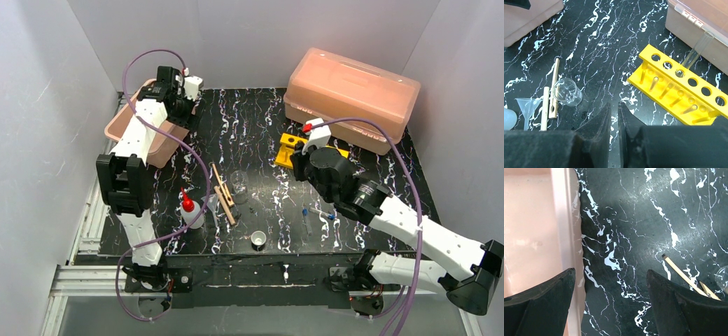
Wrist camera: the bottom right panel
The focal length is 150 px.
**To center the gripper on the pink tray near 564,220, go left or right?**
Left

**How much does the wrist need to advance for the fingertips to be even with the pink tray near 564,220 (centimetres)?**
About 2.7 cm

